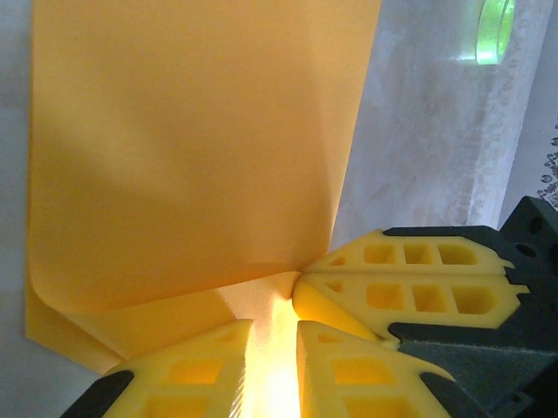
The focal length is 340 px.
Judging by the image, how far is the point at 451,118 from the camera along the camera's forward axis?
22.2 centimetres

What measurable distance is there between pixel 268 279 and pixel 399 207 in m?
0.107

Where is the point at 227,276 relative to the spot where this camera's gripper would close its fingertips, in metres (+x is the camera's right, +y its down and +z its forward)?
(-0.014, -0.016, 0.001)

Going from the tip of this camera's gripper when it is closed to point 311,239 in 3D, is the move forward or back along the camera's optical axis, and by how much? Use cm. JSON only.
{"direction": "forward", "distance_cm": 3.0}

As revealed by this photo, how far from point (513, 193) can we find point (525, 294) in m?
0.592

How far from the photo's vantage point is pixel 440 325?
0.290ft

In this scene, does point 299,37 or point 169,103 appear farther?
point 299,37

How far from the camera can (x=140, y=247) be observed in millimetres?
73

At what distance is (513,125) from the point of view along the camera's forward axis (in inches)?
17.25

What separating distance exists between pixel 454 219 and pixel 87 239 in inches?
11.81

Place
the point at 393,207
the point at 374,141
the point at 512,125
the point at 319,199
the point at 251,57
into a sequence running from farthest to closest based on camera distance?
the point at 512,125 > the point at 393,207 > the point at 374,141 > the point at 319,199 > the point at 251,57

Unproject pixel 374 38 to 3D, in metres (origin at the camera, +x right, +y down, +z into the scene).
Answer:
(0.038, -0.064, 0.127)

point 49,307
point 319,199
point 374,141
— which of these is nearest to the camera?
point 49,307

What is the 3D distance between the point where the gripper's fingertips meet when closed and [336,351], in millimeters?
25

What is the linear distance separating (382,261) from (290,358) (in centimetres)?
5.1

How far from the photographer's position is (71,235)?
0.062m

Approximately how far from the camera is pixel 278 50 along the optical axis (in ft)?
0.297

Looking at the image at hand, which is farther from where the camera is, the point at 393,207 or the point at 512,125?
the point at 512,125

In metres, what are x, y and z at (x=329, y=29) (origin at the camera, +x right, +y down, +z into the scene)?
(0.017, -0.056, 0.104)

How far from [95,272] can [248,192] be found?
4.3 cm

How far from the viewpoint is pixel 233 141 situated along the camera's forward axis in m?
0.086

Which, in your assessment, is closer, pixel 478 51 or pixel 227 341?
pixel 227 341

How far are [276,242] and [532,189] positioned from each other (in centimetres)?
62.1

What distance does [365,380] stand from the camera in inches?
2.86

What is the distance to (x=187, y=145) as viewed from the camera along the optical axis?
0.076 meters

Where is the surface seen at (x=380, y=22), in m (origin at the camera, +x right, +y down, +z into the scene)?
(0.040, -0.071, 0.127)

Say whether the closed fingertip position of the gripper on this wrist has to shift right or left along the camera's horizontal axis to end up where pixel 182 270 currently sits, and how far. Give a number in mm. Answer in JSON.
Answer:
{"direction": "left", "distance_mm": 23}
